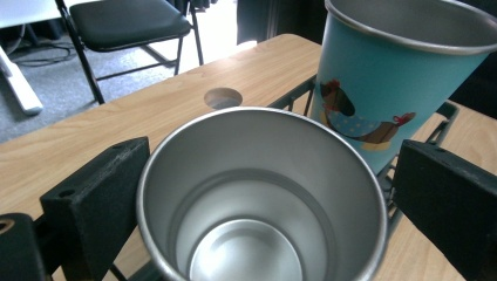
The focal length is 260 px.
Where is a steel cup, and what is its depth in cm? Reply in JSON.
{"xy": [258, 199], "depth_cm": 11.6}
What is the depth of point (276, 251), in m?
0.123
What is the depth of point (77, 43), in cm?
80.3
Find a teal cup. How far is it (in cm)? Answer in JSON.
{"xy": [404, 76], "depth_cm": 11.3}
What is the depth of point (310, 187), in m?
0.099
